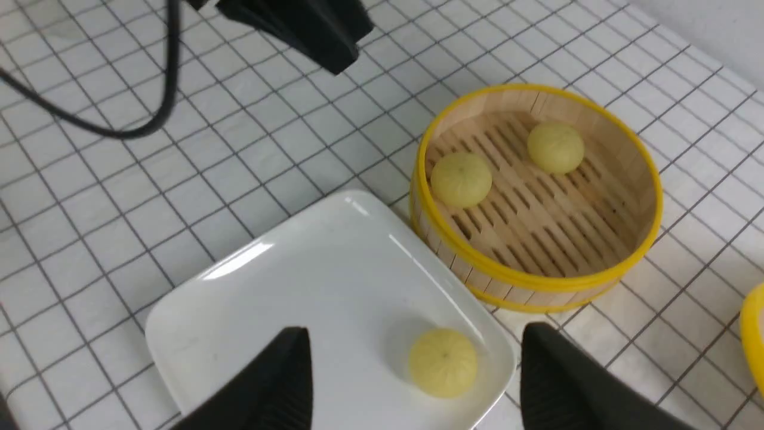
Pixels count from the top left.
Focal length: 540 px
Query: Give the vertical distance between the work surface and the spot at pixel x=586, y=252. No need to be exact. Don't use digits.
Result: twenty-eight millimetres
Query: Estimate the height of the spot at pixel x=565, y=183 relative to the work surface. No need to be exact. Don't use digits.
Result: twenty-seven millimetres
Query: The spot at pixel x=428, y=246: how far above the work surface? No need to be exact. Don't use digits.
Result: twenty-two millimetres
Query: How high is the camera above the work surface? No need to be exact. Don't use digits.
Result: four hundred fifty-three millimetres
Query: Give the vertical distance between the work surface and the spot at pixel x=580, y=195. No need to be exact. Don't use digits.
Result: twenty-seven millimetres
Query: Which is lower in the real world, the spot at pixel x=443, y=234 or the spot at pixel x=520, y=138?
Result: the spot at pixel x=520, y=138
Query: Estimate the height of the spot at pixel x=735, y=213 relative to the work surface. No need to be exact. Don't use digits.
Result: zero millimetres
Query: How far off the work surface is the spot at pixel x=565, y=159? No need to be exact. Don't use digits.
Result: fifty-one millimetres
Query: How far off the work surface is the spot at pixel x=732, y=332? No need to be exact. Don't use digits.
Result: zero millimetres
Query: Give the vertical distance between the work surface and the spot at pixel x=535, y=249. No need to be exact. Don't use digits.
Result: twenty-seven millimetres
